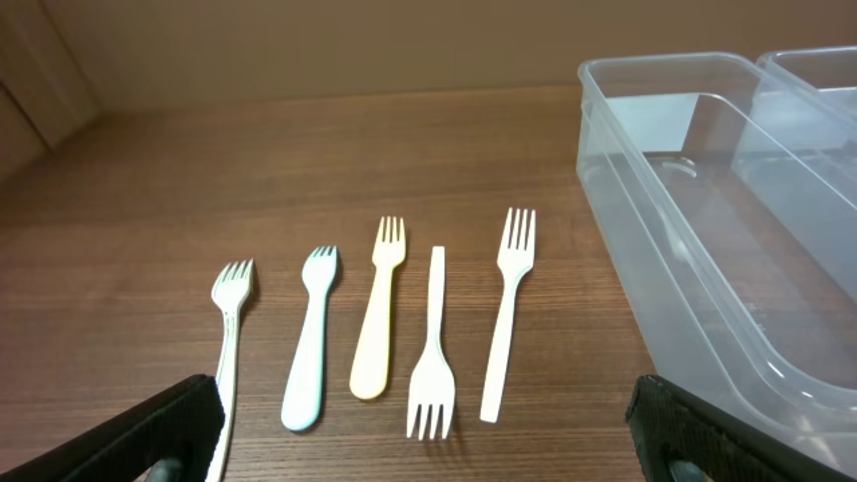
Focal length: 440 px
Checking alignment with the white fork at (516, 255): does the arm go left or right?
Right.
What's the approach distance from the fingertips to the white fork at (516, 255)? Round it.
Approximately 9in.
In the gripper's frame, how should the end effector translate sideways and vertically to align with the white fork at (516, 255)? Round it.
Right 3in, down 3in.
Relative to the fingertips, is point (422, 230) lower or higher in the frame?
Higher.
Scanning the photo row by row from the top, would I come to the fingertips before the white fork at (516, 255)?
No.
